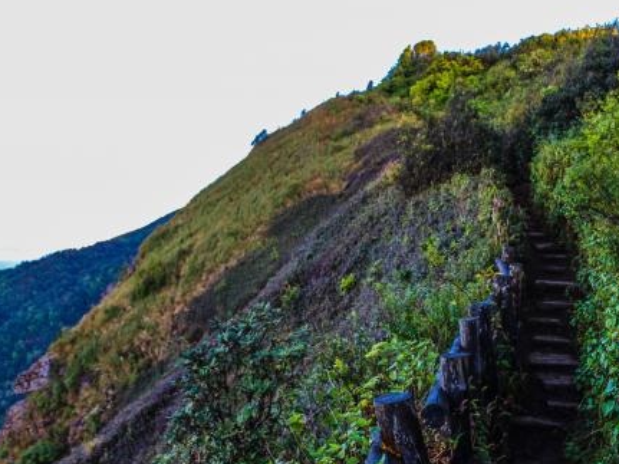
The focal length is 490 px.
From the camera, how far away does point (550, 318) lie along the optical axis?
8005mm

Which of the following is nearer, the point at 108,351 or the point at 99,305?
the point at 108,351

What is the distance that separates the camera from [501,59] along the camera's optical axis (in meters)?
35.8

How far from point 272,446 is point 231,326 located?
147cm

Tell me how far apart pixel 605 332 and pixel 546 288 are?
4.07 metres

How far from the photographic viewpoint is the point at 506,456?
4.94m

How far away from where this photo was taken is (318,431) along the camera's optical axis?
506 centimetres

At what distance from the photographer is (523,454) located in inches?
209

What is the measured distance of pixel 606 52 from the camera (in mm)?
17874

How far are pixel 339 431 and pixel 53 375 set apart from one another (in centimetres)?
2649

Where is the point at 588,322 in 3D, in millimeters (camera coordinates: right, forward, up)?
(3902, 6565, -1266)

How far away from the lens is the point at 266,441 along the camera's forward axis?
550cm

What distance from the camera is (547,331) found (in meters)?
7.70

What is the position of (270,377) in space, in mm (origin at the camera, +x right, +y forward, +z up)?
(-462, 5989, -1759)

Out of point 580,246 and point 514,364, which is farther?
point 580,246

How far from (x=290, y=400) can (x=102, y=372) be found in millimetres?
20023

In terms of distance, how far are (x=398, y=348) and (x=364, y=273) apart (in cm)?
835

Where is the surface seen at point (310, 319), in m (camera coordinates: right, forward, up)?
(0.05, 12.85, -2.29)

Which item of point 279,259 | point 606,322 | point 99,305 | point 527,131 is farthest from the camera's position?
point 99,305

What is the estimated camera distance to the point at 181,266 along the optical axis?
28.1 m

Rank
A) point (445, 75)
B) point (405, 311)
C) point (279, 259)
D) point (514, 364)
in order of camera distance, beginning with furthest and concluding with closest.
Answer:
point (445, 75), point (279, 259), point (405, 311), point (514, 364)

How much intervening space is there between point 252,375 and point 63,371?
919 inches

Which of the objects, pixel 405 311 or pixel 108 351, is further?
pixel 108 351
